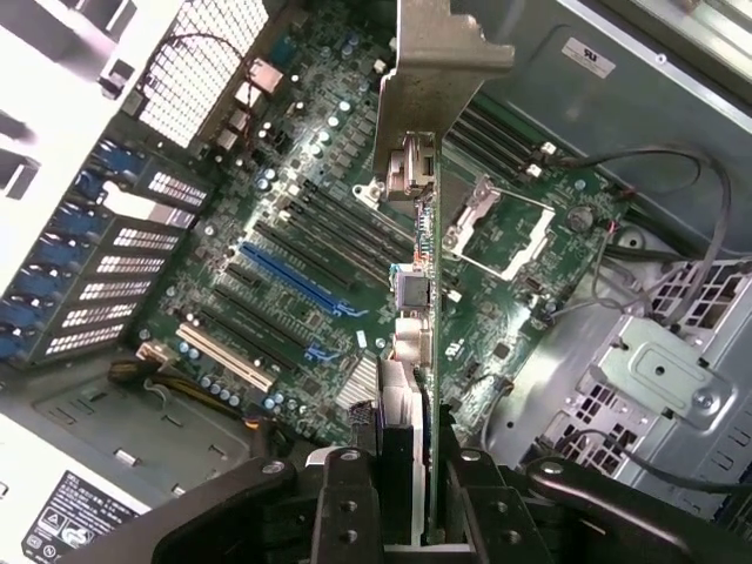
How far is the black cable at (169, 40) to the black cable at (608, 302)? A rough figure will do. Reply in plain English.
I'd say 370 millimetres.
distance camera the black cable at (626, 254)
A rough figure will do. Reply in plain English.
Roughly 389 millimetres from the viewpoint.
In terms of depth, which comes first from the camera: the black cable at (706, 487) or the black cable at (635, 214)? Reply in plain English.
The black cable at (706, 487).
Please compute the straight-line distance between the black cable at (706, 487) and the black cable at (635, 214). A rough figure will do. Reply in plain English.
That's roughly 212 millimetres.
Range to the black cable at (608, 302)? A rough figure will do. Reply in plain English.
The depth is 390 millimetres.
